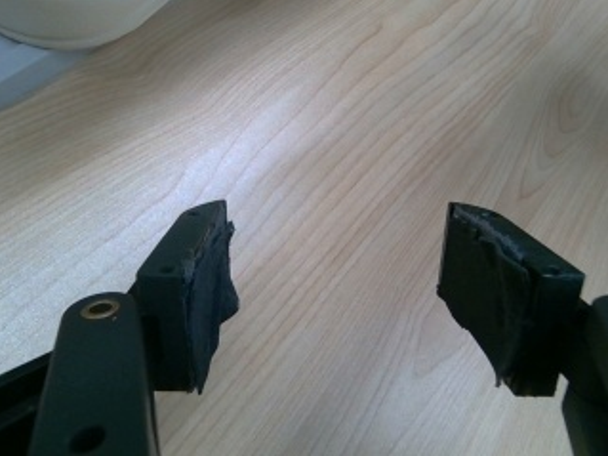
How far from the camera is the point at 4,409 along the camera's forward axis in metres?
0.06

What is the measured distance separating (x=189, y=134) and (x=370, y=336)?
0.379ft

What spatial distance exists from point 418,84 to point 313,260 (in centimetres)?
13.1

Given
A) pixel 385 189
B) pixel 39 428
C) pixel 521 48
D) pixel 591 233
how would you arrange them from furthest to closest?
pixel 521 48, pixel 591 233, pixel 385 189, pixel 39 428

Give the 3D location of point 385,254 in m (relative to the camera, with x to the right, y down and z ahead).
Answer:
(0.038, 0.012, 0.192)

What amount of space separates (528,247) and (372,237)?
113 millimetres

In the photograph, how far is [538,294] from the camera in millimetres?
72

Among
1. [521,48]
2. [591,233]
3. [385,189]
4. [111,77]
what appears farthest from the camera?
[521,48]

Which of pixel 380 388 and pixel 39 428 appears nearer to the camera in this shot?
pixel 39 428

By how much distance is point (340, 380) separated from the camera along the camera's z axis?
0.538 feet

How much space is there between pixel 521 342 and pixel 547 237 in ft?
0.62

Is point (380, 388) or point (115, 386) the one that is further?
point (380, 388)

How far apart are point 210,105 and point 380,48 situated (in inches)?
4.43

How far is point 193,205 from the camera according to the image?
0.17 meters

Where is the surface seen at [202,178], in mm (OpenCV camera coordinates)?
(-42, -21, 172)

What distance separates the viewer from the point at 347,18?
0.24 metres

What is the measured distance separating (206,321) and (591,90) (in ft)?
1.14

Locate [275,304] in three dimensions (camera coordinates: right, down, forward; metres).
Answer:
(-0.012, 0.030, 0.165)

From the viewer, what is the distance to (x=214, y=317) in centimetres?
8.9

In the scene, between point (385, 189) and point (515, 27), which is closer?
point (385, 189)

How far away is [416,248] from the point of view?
200 millimetres

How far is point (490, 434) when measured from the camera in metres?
0.18

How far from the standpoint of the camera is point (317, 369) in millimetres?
162
